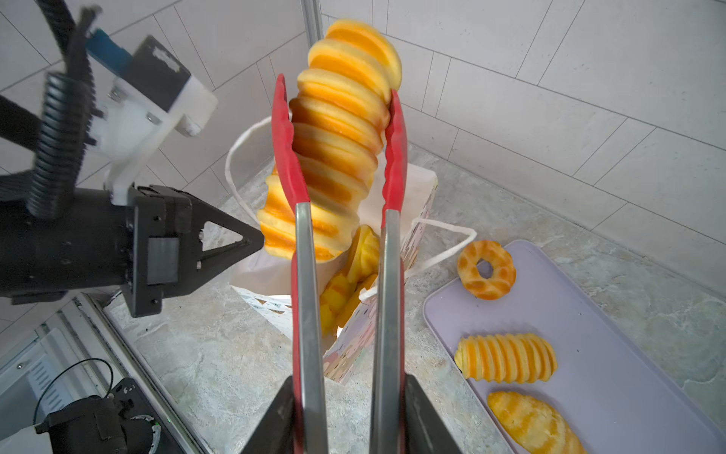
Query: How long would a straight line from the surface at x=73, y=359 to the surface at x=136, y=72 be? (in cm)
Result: 56.7
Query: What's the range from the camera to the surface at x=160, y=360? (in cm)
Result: 45.4
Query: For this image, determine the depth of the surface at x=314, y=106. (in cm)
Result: 13.2
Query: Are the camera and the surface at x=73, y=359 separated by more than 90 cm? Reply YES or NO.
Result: NO
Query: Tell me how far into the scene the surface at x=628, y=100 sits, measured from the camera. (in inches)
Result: 14.9
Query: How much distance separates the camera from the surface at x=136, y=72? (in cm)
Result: 14.6
